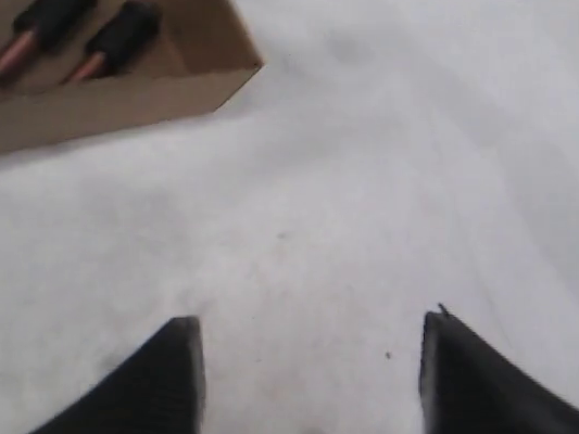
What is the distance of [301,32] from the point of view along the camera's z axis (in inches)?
14.76

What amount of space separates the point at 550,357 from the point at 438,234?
5.07 inches

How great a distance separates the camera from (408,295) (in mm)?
337

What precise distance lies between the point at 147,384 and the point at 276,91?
271 millimetres

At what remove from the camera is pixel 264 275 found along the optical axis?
0.280 meters

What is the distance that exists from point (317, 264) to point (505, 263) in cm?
18.7

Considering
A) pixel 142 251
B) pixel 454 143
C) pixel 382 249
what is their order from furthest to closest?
pixel 454 143, pixel 382 249, pixel 142 251

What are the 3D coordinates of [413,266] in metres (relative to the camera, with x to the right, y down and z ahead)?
(0.081, 0.032, 0.350)

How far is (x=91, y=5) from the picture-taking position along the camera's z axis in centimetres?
27.1

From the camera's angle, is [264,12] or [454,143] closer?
[264,12]

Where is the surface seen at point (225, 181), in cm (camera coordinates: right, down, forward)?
(-3.4, -1.9, 28.7)

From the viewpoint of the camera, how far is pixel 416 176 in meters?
0.389

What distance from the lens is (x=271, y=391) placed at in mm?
258

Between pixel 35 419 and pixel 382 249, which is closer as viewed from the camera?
pixel 35 419

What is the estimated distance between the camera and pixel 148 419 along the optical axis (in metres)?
0.081

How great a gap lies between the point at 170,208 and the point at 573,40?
1.674ft

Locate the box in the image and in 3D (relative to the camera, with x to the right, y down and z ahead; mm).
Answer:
(100,103), at (-76, -46, 219)

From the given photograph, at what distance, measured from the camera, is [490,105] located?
0.496 m
